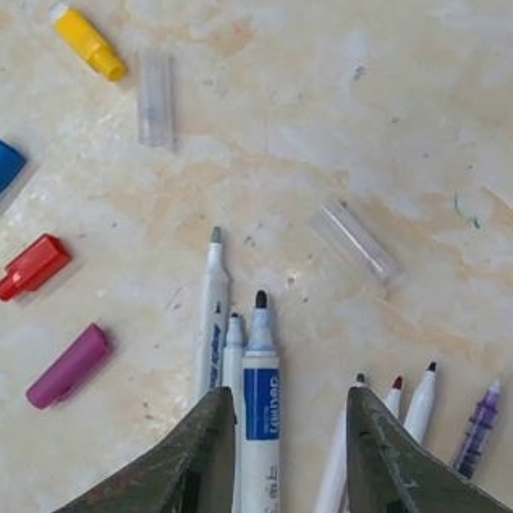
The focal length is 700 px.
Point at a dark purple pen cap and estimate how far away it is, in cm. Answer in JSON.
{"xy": [88, 353], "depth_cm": 29.0}
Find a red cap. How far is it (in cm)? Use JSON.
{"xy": [39, 262], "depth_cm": 29.4}
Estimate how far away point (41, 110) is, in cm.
31.1
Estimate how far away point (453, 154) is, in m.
0.283
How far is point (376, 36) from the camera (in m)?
0.291
